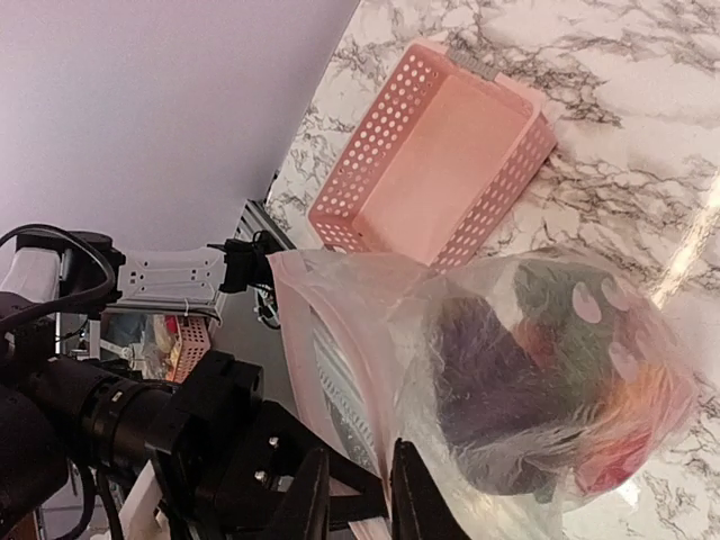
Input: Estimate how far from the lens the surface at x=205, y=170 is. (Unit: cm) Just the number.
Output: 75.7
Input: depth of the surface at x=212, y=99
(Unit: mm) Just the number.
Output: 668
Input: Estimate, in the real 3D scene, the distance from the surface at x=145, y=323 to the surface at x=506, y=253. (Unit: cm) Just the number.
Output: 100.7
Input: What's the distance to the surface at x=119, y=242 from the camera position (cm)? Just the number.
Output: 75.6
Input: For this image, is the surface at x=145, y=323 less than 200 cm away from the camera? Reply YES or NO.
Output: YES
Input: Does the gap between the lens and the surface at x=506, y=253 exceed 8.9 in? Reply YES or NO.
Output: YES
